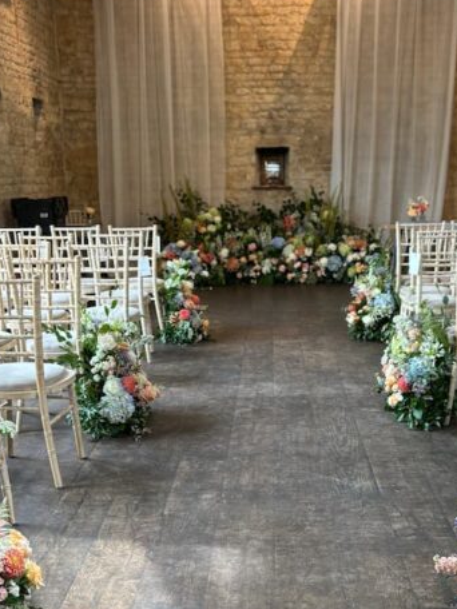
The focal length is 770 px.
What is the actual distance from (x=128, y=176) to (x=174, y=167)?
0.67 meters

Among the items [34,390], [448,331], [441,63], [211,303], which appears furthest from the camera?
[441,63]

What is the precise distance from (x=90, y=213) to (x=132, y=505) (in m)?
7.54

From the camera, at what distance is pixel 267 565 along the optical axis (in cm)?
265

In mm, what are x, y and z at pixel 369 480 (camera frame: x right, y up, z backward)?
(643, -800, -3419)

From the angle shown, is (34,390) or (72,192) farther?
(72,192)

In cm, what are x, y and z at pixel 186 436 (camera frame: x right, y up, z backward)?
(-23, -71, -411)

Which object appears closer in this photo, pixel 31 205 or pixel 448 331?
pixel 448 331

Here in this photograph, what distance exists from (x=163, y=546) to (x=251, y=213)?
29.5ft

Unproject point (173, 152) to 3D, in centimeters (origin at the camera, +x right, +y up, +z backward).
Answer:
(-79, 215, -1135)

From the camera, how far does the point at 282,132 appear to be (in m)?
11.4

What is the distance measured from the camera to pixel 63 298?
5.44 m

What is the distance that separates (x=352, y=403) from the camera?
461 centimetres

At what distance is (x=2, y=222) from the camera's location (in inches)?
340

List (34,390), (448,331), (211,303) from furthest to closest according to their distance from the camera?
(211,303) → (448,331) → (34,390)

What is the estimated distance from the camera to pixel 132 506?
10.5 feet

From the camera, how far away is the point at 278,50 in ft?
37.0

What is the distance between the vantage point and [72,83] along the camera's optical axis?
1133cm

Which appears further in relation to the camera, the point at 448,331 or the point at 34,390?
the point at 448,331

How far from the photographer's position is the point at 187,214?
1094cm

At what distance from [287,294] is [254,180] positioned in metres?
3.05

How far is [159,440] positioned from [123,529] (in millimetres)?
1084

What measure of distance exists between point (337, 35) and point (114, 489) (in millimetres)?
9123
